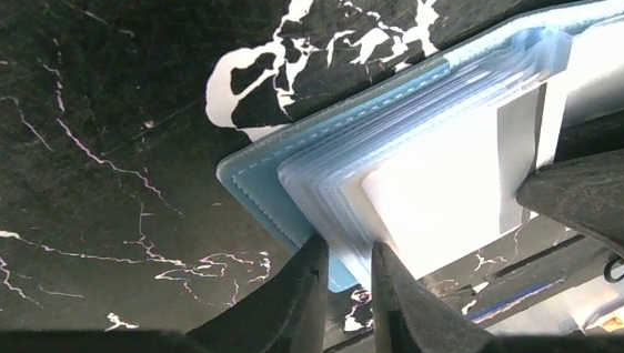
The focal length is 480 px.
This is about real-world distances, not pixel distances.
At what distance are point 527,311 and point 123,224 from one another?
0.389 metres

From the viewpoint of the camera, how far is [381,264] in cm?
11.6

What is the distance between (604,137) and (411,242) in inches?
2.60

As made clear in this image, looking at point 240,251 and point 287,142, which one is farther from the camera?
point 240,251

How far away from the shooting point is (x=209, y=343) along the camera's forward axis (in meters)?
0.073

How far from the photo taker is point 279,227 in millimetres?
137

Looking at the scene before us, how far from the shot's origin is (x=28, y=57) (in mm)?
77

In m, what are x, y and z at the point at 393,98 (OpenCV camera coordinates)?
(0.019, -0.018, 0.109)

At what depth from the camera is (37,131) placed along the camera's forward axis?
0.289 feet

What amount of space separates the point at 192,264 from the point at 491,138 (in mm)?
91

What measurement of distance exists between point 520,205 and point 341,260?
0.213 feet

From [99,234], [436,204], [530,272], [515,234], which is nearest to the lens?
[99,234]

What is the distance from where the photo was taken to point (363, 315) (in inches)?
9.58

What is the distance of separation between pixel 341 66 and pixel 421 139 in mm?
26

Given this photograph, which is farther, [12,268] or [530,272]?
[530,272]

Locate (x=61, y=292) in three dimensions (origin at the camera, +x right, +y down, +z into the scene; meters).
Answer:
(-0.065, 0.030, 0.130)

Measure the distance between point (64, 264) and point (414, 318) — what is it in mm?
87

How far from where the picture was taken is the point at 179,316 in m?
0.167

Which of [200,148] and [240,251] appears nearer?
[200,148]

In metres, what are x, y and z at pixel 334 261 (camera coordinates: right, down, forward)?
(0.008, 0.027, 0.151)

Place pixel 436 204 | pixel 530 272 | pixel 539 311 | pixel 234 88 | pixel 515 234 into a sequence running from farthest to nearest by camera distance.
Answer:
pixel 539 311
pixel 530 272
pixel 515 234
pixel 436 204
pixel 234 88

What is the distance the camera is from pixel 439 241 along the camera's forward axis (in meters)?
0.158

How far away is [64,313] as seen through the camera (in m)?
0.139
